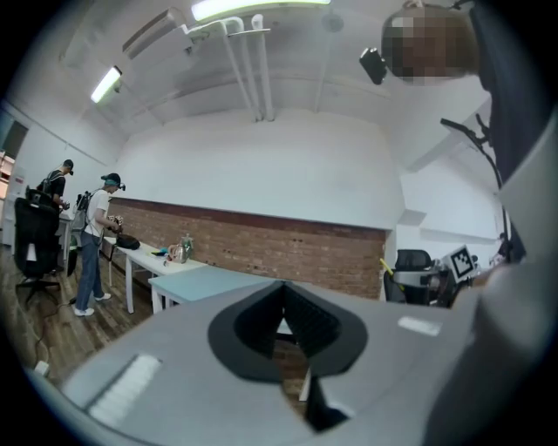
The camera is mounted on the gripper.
Is the camera closer to the point at 214,287 than to the point at 373,177? Answer yes or no.
Yes.
How far are the point at 221,199 and the point at 378,249 from each other?
1.9 metres.
How far is the point at 214,287 from the point at 282,244?
0.8 metres.
What distance is the point at 221,199 from the camera at?
1.4 metres.
please estimate depth for the point at 187,145
1.6 metres.
